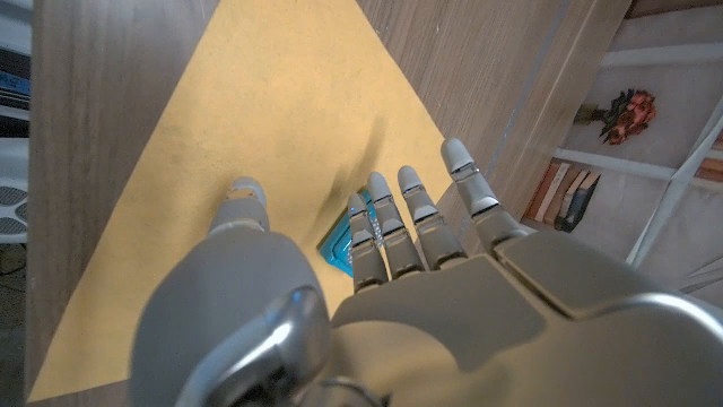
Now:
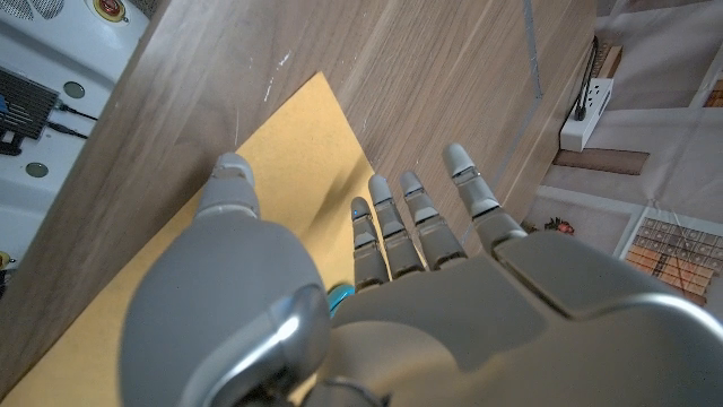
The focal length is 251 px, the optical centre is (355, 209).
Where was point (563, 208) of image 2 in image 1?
[639, 74]
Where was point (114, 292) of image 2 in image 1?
[129, 201]
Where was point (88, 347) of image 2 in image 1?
[125, 256]
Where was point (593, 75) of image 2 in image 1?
out of view
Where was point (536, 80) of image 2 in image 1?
out of view
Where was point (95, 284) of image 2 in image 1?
[107, 193]
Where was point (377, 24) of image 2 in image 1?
out of view
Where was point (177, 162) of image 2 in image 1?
[143, 44]
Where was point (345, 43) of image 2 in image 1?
out of view
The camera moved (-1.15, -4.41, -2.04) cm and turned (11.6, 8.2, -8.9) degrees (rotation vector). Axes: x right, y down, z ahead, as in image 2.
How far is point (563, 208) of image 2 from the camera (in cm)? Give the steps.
Same point in image 1: (639, 74)
Lens distortion: small, but non-square pixels can throw off triangulation
Depth by eye: about 59.6 cm
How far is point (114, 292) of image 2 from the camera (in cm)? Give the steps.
Same point in image 1: (129, 201)
Lens distortion: small, but non-square pixels can throw off triangulation
Depth by eye: about 15.1 cm
